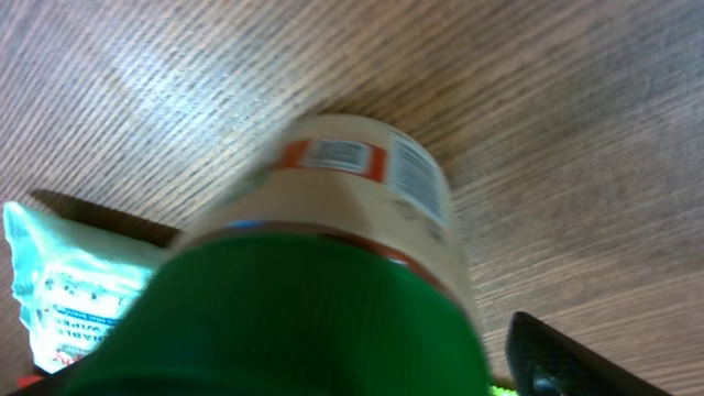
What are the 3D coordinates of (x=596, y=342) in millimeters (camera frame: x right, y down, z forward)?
(97, 57, 138)

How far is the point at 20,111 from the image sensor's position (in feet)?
0.416

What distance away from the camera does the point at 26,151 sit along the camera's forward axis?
0.136 m

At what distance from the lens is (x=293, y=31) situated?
0.099m

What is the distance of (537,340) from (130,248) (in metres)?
0.139

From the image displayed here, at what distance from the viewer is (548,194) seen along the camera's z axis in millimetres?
111

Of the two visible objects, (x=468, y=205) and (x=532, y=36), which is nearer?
(x=532, y=36)

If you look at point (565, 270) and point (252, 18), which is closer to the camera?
point (252, 18)

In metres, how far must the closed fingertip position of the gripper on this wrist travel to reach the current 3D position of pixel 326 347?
0.053

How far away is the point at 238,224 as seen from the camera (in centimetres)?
6.4

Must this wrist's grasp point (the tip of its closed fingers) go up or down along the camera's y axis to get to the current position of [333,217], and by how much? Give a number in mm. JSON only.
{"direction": "up", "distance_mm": 31}

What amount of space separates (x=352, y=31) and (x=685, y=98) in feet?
0.293

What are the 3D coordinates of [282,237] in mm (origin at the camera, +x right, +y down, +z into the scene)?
(-11, 7, 59)

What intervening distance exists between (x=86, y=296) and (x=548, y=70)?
0.174 metres

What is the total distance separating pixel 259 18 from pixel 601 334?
0.163 m

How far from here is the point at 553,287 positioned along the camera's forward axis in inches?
5.04

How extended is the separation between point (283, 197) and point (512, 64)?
7.1cm

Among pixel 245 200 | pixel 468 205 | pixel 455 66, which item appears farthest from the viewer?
pixel 468 205

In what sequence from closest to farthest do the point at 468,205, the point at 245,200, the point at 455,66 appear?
the point at 245,200, the point at 455,66, the point at 468,205

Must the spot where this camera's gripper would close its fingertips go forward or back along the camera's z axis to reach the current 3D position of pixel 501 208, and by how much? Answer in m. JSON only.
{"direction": "forward", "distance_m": 0.021}

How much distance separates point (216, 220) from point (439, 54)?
0.235 ft

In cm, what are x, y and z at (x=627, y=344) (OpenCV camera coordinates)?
(10.7, 5.7, 13.6)

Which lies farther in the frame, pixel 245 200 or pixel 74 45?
pixel 74 45

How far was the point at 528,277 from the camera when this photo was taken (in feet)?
0.418

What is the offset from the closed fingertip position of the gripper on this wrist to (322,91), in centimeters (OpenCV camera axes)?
(-0.8, -6.6, 1.2)

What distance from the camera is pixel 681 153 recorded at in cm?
9.9

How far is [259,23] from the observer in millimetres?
100
